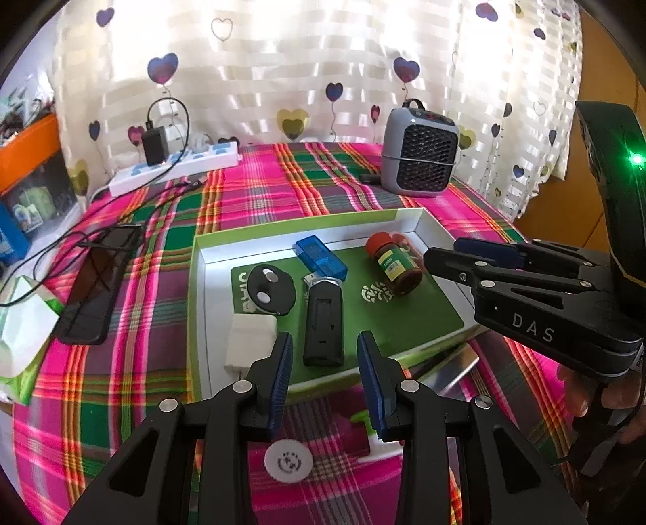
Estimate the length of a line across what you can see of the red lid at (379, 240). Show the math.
Real size ~ 2.6 cm
Edge pixels: (366, 250), (388, 234)
Size in the image = sqrt((388 - 366)**2 + (250 - 234)**2) = 27 px
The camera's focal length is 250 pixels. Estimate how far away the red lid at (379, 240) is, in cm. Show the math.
Distance from the camera = focal length * real size / size in the image = 250 * 2.6 / 27 = 24.1 cm
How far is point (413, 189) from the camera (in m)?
0.33
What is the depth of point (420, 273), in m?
0.20
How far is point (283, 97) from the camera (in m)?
0.40
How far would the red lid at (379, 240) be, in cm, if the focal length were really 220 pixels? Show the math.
Distance from the camera = focal length * real size / size in the image = 220 * 2.6 / 27 = 21.2 cm
